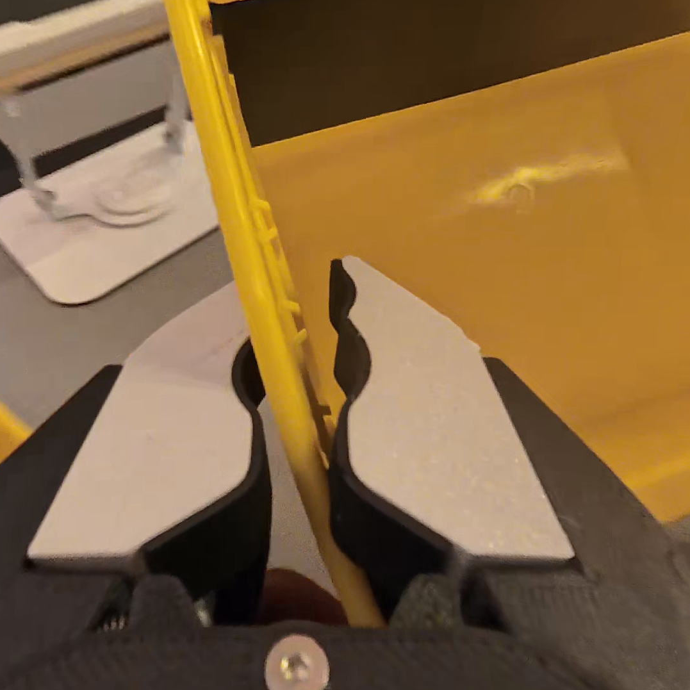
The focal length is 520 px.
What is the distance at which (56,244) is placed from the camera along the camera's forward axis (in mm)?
410

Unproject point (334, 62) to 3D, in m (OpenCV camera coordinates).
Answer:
(-0.004, -0.082, 0.144)

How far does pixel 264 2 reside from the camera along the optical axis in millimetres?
109

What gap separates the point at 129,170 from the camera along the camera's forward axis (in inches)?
18.20

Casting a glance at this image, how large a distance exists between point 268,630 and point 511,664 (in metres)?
0.02

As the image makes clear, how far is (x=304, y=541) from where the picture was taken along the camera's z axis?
0.965 ft

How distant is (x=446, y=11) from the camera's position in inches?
5.48

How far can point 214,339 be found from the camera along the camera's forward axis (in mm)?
97

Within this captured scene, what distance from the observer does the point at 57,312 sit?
0.37 m

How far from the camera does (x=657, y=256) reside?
7.91 inches

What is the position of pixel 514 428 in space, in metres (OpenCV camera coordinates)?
(0.025, 0.013, 0.083)

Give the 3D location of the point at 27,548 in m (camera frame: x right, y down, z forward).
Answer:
(-0.040, 0.025, 0.062)

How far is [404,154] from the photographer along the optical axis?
0.19m
